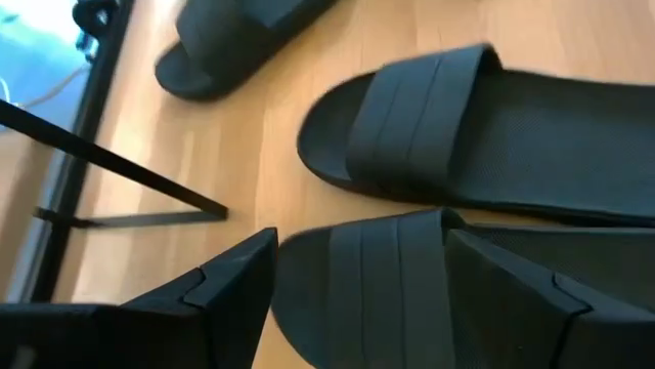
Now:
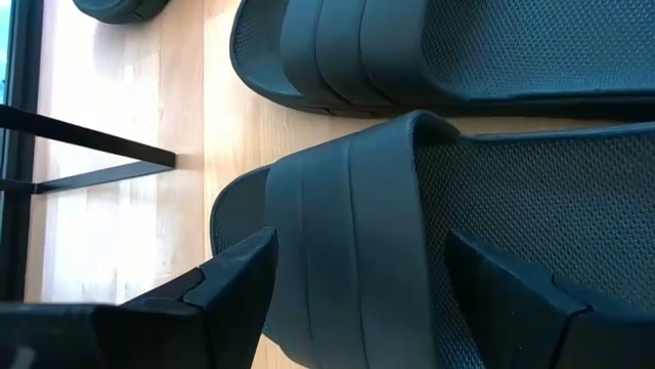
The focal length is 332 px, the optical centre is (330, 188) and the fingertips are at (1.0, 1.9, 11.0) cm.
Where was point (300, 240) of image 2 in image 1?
[359, 286]
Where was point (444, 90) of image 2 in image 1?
[454, 192]
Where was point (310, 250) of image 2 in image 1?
[367, 293]
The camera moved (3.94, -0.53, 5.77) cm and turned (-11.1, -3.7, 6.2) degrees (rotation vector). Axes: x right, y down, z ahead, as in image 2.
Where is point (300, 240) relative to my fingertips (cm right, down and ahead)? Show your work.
In image 1: (359, 286)
Lens distortion: small
With the camera's turn undone = (359, 286) rotated by (11.1, 3.7, -6.2) degrees = (386, 215)
Parallax in x = 386 − 300 = 86 px
Pixels from centre = 386 − 330 = 56 px
Depth = (focal length × move right − pixels from centre × move ahead) ÷ parallax = (332 × 3.94 − 56 × 5.77) ÷ 86 = (1308.08 − 323.12) ÷ 86 = 984.96 ÷ 86 = 11.5 cm
Right of the camera = (x − centre x) × depth ÷ focal length = (300 − 330) × 11.5 ÷ 332 = -1.0 cm
Down from the camera = (y − centre y) × depth ÷ focal length = (240 − 188) × 11.5 ÷ 332 = 1.8 cm
Offset = (right, down, depth) − fingertips = (-1.0, 1.8, 11.5) − (1.0, 1.9, 11.0) = (-2.0, -0.1, 0.5) cm
Between the fingers? maybe
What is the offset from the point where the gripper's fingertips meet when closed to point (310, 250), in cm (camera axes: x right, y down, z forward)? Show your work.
In image 1: (367, 293)
Lens distortion: small
With the camera's turn undone = (367, 293) rotated by (11.1, 3.7, -6.2) degrees = (394, 221)
Parallax in x = 394 − 310 = 84 px
Pixels from centre = 394 − 330 = 64 px
Depth = (focal length × move right − pixels from centre × move ahead) ÷ parallax = (332 × 3.94 − 64 × 5.77) ÷ 84 = (1308.08 − 369.28) ÷ 84 = 938.8 ÷ 84 = 11.2 cm
Right of the camera = (x − centre x) × depth ÷ focal length = (310 − 330) × 11.2 ÷ 332 = -0.7 cm
Down from the camera = (y − centre y) × depth ÷ focal length = (250 − 188) × 11.2 ÷ 332 = 2.1 cm
Offset = (right, down, depth) − fingertips = (-0.7, 2.1, 11.2) − (1.0, 1.9, 11.0) = (-1.7, 0.2, 0.2) cm
Between the fingers? yes
